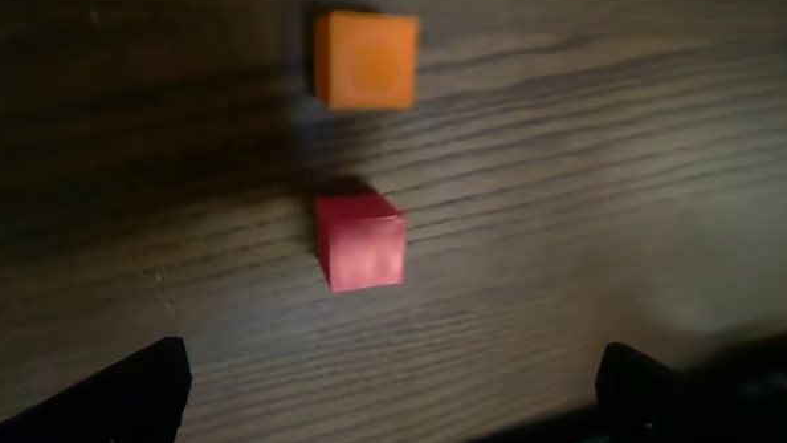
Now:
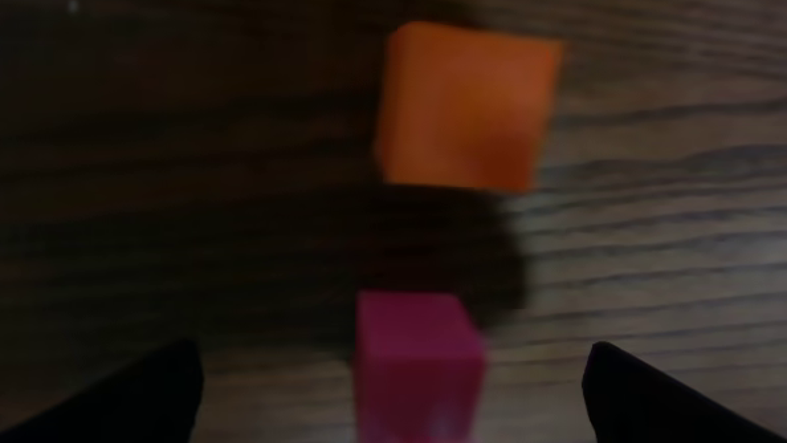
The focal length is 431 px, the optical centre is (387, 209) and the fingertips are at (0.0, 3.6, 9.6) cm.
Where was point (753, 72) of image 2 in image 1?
[541, 27]
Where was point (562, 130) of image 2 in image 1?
[432, 73]
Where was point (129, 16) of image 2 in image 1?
[134, 19]
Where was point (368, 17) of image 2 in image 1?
[299, 10]
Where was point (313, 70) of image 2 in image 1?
[266, 48]
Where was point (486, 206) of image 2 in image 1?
[389, 131]
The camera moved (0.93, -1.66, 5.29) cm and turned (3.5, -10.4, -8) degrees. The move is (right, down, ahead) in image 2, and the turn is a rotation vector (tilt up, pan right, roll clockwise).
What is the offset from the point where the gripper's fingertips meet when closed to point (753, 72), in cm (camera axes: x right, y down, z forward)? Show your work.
Match in image 1: (541, 27)
Lens distortion: small
With the camera's turn undone = (541, 27) rotated by (-3.5, 10.4, 8) degrees = (656, 72)
Disparity in x = 656 − 753 = -97 px
Pixels from centre = 656 − 387 = 269 px
Depth = (focal length × move right − pixels from centre × move ahead) ÷ disparity = (431 × 0.93 − 269 × 5.29) ÷ (-97) = (400.83 − 1423.01) ÷ (-97) = -1022.18 ÷ (-97) = 10.5 cm
Right of the camera = (x − centre x) × depth ÷ focal length = (753 − 387) × 10.5 ÷ 431 = 8.9 cm
Down from the camera = (y − centre y) × depth ÷ focal length = (72 − 209) × 10.5 ÷ 431 = -3.3 cm
From the fingertips = (right, down, depth) − fingertips = (8.9, -3.3, 10.5) − (0.0, 3.6, 9.6) = (8.9, -6.9, 0.9) cm
Between the fingers? no
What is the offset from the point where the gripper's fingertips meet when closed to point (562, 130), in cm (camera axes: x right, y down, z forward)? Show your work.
Match in image 1: (432, 73)
Lens distortion: small
With the camera's turn undone = (432, 73) rotated by (-3.5, 10.4, 8) degrees = (529, 110)
Disparity in x = 529 − 562 = -33 px
Pixels from centre = 529 − 387 = 142 px
Depth = (focal length × move right − pixels from centre × move ahead) ÷ disparity = (431 × 0.93 − 142 × 5.29) ÷ (-33) = (400.83 − 751.18) ÷ (-33) = -350.35 ÷ (-33) = 10.6 cm
Right of the camera = (x − centre x) × depth ÷ focal length = (562 − 387) × 10.6 ÷ 431 = 4.3 cm
Down from the camera = (y − centre y) × depth ÷ focal length = (130 − 209) × 10.6 ÷ 431 = -1.9 cm
From the fingertips = (right, down, depth) − fingertips = (4.3, -1.9, 10.6) − (0.0, 3.6, 9.6) = (4.3, -5.5, 1.0) cm
Between the fingers? no
